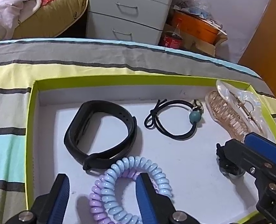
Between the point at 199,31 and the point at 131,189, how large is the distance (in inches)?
44.21

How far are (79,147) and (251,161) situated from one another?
14.1 cm

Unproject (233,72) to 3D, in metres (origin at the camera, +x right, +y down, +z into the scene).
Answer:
(0.178, -0.075, 0.330)

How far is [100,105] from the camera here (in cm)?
17.5

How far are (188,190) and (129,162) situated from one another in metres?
0.062

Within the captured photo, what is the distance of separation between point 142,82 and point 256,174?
0.134 meters

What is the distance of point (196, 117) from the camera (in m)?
0.203

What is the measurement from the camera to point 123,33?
3.105ft

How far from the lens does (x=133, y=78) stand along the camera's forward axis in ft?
0.618

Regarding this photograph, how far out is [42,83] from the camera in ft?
0.510

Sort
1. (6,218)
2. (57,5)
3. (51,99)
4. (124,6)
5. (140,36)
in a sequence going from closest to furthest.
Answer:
1. (6,218)
2. (51,99)
3. (57,5)
4. (124,6)
5. (140,36)

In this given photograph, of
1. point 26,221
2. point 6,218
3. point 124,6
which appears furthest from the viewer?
point 124,6

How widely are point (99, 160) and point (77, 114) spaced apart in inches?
1.73

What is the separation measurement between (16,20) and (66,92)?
49.6 centimetres

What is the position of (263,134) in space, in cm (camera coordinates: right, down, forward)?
(14.7, 2.1, 19.2)

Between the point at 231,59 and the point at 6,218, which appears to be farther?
the point at 231,59

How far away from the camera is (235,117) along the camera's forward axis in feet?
0.655

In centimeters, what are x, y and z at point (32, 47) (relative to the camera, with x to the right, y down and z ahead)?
(-14.0, -9.1, 23.0)

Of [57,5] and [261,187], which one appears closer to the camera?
[261,187]

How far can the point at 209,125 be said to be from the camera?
218 millimetres

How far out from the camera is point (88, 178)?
14.1cm

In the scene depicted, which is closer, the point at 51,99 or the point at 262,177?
the point at 262,177

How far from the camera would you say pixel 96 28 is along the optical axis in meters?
0.940
